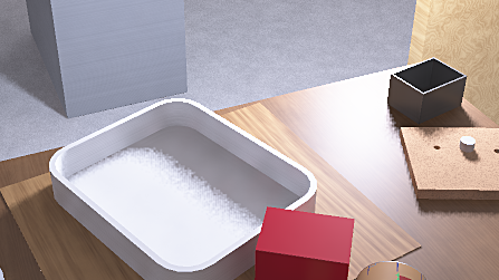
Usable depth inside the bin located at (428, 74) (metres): 0.049
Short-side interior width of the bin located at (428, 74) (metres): 0.061
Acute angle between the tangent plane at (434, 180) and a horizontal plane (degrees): 0
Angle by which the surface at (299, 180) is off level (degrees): 90
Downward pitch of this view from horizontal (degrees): 36
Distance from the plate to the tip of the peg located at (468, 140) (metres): 0.013
